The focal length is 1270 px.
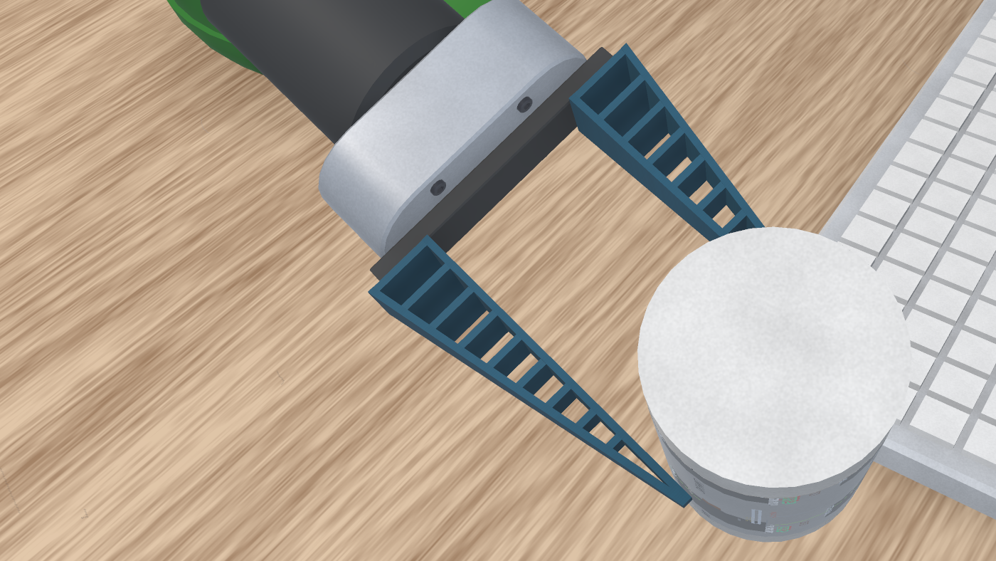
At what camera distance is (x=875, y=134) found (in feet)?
1.911

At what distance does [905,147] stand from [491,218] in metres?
0.181

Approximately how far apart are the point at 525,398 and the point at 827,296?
103 millimetres

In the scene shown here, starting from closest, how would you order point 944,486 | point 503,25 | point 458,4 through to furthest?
point 503,25 < point 944,486 < point 458,4

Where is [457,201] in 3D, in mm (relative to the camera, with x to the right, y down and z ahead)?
(-12, -22, 364)

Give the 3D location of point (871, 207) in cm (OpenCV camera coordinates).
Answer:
(15.3, -3.0, 52.1)

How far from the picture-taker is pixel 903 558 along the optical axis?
0.424 metres

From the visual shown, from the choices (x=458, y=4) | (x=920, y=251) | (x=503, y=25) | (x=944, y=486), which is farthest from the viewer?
(x=458, y=4)

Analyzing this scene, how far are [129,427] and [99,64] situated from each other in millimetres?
227

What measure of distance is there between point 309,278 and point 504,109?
0.595 ft

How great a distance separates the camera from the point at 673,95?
601 mm

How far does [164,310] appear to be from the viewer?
1.635 ft

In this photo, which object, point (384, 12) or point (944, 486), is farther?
point (944, 486)

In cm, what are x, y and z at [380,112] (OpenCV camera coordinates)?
(-3.3, -4.7, 36.1)

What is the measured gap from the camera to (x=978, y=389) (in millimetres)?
454

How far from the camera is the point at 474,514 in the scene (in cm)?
43.4

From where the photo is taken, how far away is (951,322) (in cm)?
47.9

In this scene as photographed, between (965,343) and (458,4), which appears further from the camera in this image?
(458,4)

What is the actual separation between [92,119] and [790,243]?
0.401 metres

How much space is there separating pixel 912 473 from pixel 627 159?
166mm

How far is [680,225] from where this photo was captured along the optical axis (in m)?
0.537

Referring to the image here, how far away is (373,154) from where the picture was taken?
35.7 centimetres
